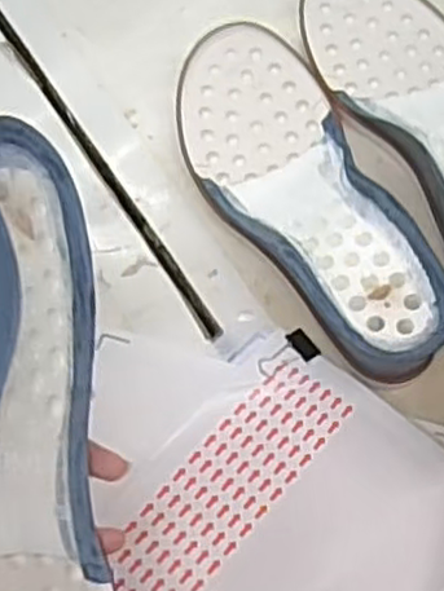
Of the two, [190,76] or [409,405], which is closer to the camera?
[409,405]

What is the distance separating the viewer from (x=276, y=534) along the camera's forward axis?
15.65 inches

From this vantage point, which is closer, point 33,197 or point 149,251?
point 33,197

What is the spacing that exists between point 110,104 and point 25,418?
27.6 cm

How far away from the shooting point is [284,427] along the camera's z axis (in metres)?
0.424

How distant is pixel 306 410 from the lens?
427 millimetres

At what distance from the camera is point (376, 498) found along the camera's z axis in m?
0.403

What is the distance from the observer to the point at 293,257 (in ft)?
1.429

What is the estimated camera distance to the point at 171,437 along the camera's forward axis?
42.6cm

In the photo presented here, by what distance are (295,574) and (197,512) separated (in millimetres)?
55

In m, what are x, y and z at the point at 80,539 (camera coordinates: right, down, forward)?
(-0.054, 0.094, 0.333)

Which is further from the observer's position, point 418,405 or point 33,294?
point 418,405

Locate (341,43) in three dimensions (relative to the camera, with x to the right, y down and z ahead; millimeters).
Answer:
(74, -156, 530)

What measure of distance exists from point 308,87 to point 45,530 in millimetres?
311

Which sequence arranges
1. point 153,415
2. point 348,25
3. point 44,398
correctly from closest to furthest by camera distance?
1. point 44,398
2. point 153,415
3. point 348,25

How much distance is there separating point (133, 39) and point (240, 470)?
291mm

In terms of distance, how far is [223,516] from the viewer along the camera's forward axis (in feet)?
1.323

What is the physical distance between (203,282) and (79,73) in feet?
0.546

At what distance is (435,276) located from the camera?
411 millimetres

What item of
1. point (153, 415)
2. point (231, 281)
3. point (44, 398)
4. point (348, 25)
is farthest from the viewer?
point (348, 25)

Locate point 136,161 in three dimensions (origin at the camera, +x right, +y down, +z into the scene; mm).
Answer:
(-50, -79, 519)

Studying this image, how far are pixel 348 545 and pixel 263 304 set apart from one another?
14.0cm

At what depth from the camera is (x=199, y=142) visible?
1.657ft
